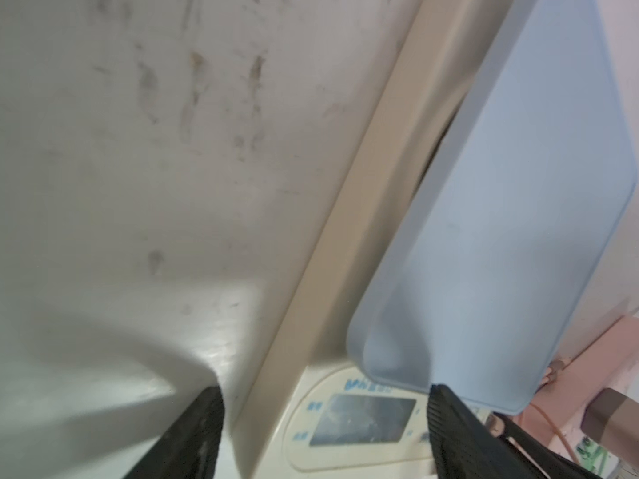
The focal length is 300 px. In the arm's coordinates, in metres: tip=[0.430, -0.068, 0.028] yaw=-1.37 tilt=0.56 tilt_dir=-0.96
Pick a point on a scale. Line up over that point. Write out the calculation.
Scale: pixel (328, 431)
Going straight down, the gripper lands at: (327, 401)
Gap right in the image ≈ 0.000 m
Gap up in the image ≈ -0.011 m
Image right, in the arm's axes = (cos(yaw), sin(yaw)) = (cos(-1.37), sin(-1.37)) = (0.199, -0.980)
Image up, in the arm's axes = (-sin(yaw), cos(yaw)) = (0.980, 0.199)
Move = gap right · image right + gap up · image up = 0.000 · (0.199, -0.980) + (-0.011) · (0.980, 0.199) = (-0.011, -0.002) m
New position = tip + move = (0.430, -0.068) + (-0.011, -0.002) = (0.419, -0.070) m
Length of the move = √((-0.011)² + (-0.002)²) = 0.011 m
Lined up before the move (within 0.02 m)? 0.011 < 0.02, so yes
